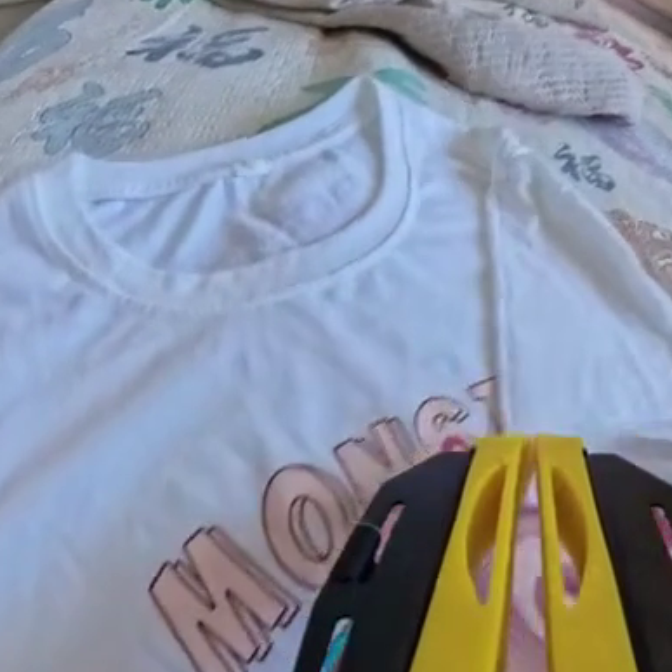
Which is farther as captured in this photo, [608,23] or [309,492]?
[608,23]

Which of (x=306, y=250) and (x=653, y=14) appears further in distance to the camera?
(x=653, y=14)

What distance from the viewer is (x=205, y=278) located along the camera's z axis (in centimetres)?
22.8

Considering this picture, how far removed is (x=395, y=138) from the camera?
0.300 meters

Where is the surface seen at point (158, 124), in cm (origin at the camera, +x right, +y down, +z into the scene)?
(-12.4, -13.7, 31.2)

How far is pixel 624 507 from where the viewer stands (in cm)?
7.7

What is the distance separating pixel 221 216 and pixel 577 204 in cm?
22.1

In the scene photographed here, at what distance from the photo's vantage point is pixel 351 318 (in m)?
0.222

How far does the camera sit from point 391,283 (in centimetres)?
24.0

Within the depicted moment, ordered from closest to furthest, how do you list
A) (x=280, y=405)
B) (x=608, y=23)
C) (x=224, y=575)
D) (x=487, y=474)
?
(x=487, y=474) < (x=224, y=575) < (x=280, y=405) < (x=608, y=23)

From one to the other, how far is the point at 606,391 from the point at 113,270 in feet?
0.828

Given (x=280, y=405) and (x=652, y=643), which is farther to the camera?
(x=280, y=405)

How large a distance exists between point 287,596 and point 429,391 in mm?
101

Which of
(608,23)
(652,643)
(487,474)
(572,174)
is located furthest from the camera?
(608,23)

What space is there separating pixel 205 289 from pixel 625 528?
19.6 cm

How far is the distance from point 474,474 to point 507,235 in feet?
0.754

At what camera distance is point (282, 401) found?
0.633ft

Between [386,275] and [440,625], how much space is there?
19.2 cm

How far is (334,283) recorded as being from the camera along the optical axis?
23.2 centimetres

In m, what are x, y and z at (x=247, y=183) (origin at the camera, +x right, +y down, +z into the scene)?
(-0.052, -0.083, 0.273)

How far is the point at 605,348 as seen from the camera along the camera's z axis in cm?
24.4

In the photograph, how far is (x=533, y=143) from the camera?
0.392 m

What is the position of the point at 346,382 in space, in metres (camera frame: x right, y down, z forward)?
(0.004, 0.019, 0.202)
